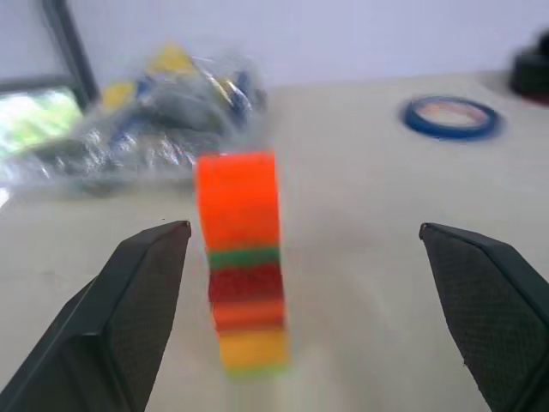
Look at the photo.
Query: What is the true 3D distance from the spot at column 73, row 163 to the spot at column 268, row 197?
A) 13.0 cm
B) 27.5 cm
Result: B
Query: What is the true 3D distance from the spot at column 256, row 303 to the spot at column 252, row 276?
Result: 1.3 cm
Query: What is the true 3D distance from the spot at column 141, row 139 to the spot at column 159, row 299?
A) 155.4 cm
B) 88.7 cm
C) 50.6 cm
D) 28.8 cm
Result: D
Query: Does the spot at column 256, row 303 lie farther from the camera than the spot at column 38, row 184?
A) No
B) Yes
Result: A
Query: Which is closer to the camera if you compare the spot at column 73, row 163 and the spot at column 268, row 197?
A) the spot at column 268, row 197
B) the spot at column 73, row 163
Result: A
